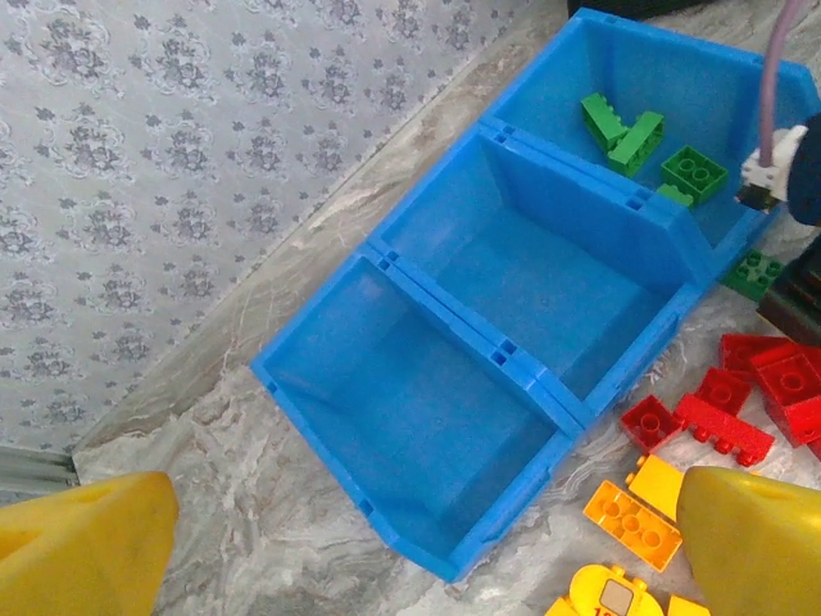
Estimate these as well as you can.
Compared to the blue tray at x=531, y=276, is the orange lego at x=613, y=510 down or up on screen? down
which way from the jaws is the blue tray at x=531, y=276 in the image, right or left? right
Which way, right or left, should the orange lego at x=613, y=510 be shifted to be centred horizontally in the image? left
